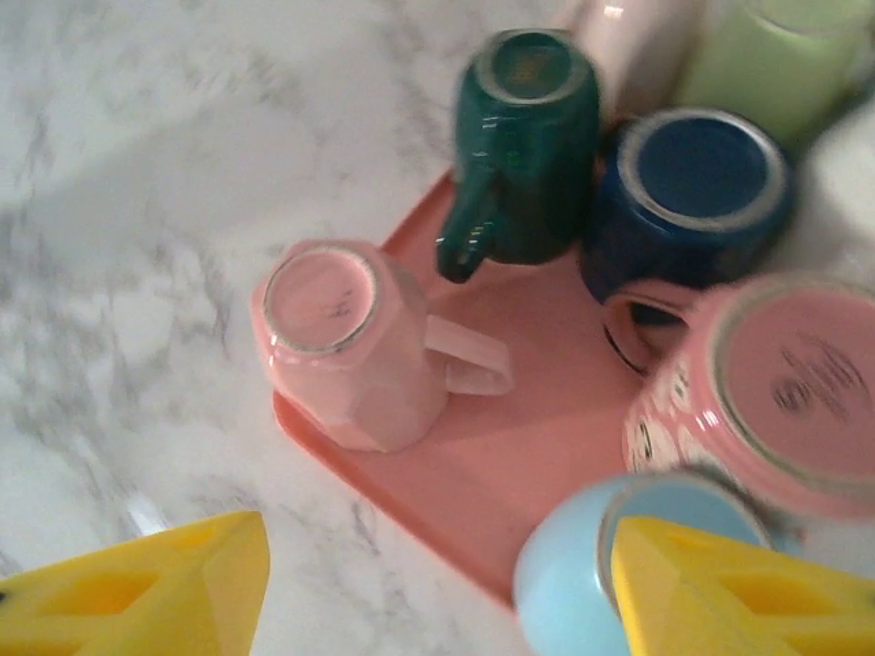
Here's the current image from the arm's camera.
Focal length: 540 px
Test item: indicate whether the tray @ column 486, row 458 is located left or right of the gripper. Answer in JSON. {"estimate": "right"}
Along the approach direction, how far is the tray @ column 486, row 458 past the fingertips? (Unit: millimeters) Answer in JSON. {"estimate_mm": 165}
